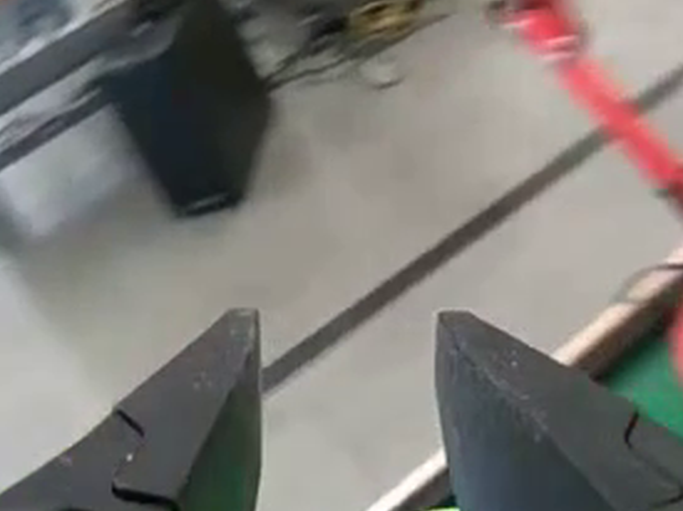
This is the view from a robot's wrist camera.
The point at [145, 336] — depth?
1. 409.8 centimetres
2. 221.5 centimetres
2.

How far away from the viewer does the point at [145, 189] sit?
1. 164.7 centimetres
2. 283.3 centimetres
2.

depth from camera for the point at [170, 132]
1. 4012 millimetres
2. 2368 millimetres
2.

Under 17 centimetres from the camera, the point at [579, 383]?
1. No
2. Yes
2.

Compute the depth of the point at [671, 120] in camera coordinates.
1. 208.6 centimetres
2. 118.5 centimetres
1.

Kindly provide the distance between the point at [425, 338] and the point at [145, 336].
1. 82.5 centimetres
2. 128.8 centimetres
1.

